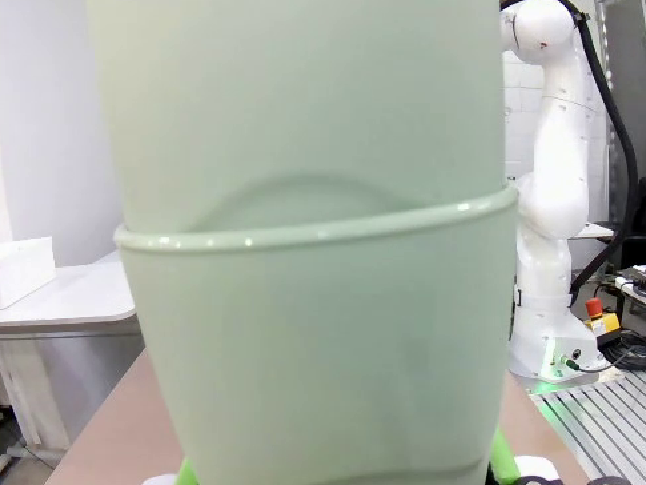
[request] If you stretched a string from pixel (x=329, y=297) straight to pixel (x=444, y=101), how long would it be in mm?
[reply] 31 mm.
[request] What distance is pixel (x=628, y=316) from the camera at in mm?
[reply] 1065 mm.
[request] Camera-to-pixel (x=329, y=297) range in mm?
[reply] 65 mm.
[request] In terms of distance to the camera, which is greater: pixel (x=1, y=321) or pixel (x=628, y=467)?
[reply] Pixel (x=1, y=321).
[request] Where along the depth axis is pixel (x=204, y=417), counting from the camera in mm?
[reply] 76 mm.
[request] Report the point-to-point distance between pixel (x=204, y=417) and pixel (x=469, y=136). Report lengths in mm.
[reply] 62 mm.
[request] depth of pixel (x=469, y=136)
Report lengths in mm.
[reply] 67 mm.
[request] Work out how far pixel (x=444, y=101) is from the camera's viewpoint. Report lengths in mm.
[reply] 63 mm.
